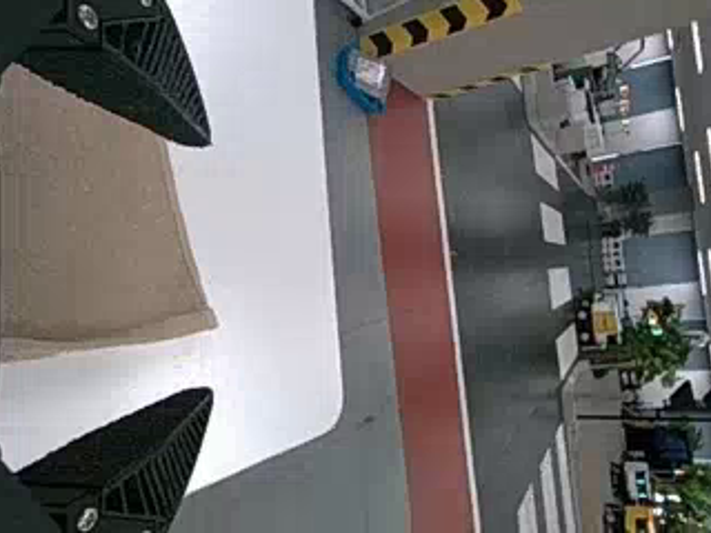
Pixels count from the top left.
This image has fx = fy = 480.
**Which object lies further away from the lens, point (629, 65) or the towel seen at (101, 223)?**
Point (629, 65)

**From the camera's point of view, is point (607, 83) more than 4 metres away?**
Yes

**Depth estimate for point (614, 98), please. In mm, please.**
10216 millimetres

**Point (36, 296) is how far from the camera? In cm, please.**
30 centimetres

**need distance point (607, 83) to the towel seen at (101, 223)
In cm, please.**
1153 centimetres

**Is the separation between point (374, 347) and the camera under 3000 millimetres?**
Yes

